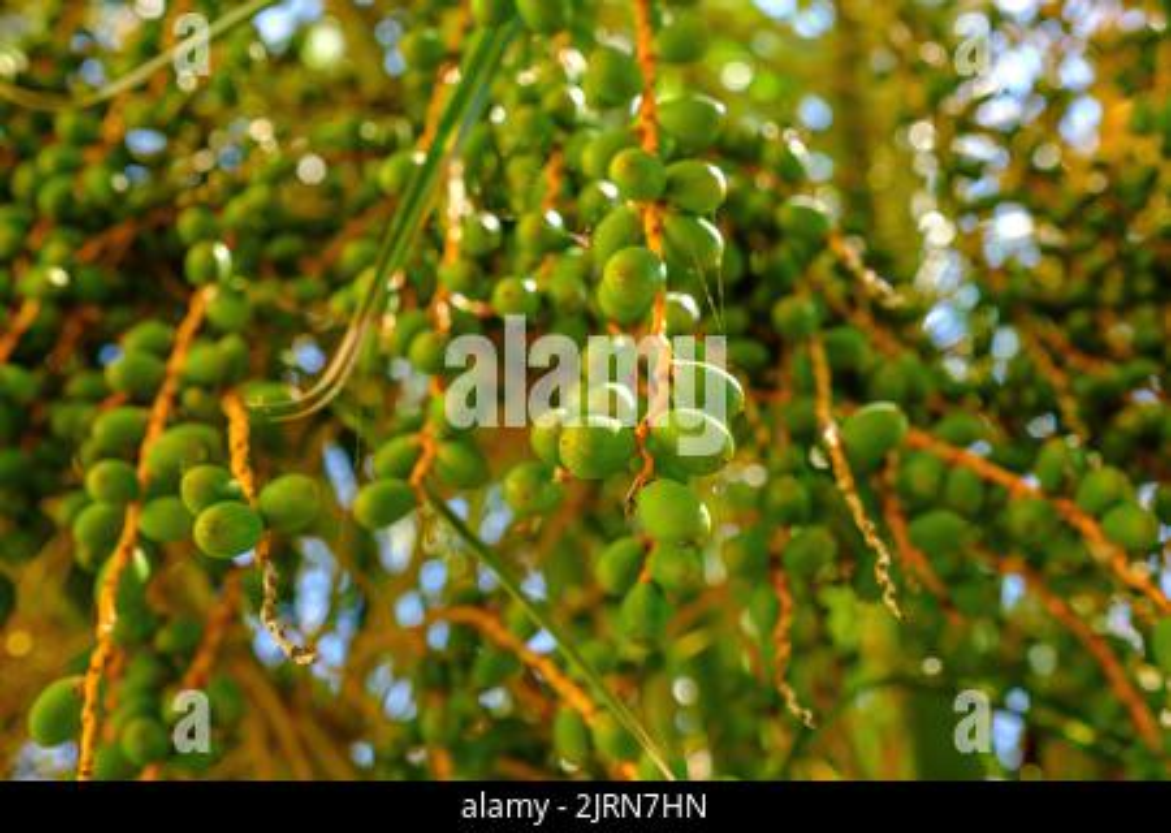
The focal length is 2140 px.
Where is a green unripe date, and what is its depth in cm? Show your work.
Pixel: (594, 446)
Edges: (558, 449), (633, 446)
Size in pixels = √((633 - 558)² + (449 - 446)²) = 75 px
True size ≈ 1.9 cm
Distance from the camera = focal length · true size / size in pixels = 2140 · 1.9 / 75 = 54.2 cm
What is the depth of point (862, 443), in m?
0.681
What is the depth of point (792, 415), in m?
0.715
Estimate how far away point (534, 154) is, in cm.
68.1
